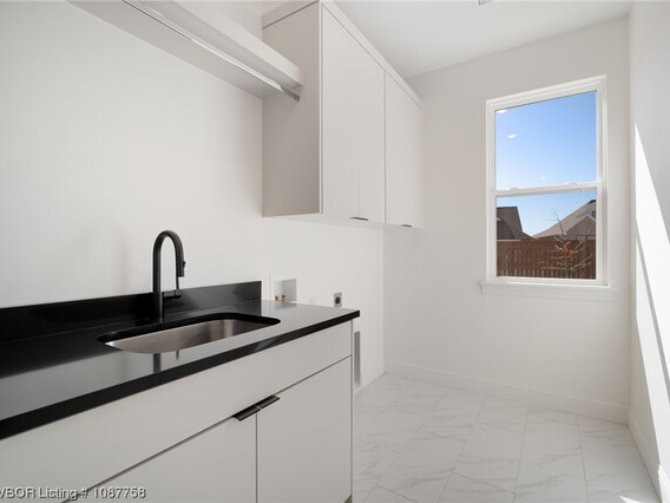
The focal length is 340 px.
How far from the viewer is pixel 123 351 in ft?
3.13

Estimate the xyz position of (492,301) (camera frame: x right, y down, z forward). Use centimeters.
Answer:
(130, 41, 278)

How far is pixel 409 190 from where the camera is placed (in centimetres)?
278

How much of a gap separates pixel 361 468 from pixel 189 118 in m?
1.99

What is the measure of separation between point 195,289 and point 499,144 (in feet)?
8.59

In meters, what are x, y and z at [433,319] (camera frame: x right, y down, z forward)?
(0.89, 0.61, 3.05)

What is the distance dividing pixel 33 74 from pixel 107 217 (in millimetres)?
488

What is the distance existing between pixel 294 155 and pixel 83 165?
2.96 feet

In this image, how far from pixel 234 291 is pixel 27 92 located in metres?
1.06

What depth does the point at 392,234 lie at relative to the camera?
129 inches

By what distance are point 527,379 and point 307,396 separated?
2183 mm

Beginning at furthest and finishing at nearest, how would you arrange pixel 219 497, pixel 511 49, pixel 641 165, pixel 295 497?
pixel 511 49 → pixel 641 165 → pixel 295 497 → pixel 219 497

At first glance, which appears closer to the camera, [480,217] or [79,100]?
[79,100]

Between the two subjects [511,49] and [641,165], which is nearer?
[641,165]

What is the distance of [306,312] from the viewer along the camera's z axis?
151 cm

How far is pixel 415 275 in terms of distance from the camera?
3.13 meters

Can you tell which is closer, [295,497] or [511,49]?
[295,497]

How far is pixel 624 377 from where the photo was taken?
229cm

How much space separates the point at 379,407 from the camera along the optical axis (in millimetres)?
2563

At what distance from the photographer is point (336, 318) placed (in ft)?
4.56

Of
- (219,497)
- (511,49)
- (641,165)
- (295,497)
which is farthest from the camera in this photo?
(511,49)

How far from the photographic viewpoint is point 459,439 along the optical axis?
2103 millimetres

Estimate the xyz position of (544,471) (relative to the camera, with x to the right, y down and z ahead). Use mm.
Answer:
(1128, 1183, 1796)
